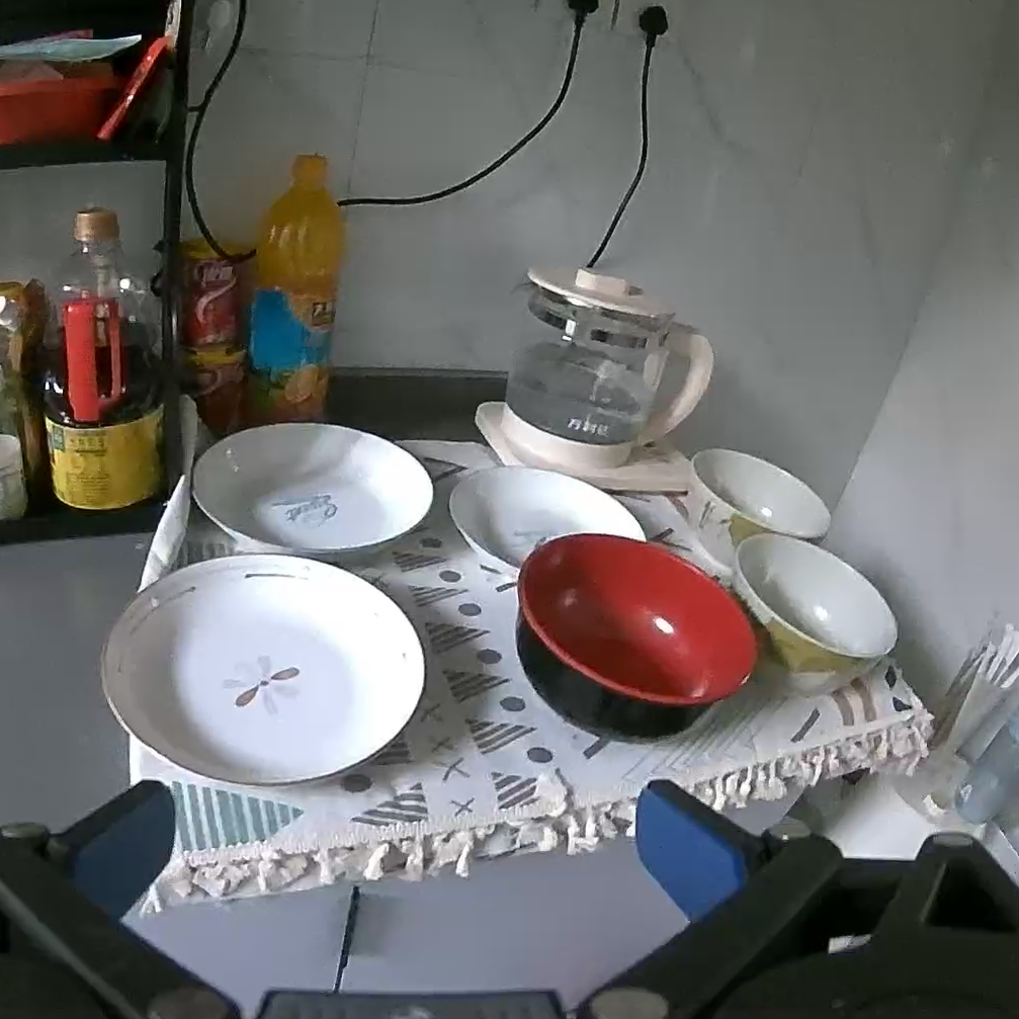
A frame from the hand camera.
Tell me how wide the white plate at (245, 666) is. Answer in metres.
Roughly 0.203 m.
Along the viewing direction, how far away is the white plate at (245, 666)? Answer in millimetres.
Roughly 494 mm.
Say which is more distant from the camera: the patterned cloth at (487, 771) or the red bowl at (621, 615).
The red bowl.
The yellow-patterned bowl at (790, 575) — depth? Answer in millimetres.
Roughly 611 mm.
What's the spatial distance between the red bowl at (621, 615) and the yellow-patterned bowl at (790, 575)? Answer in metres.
Roughly 0.193 m.
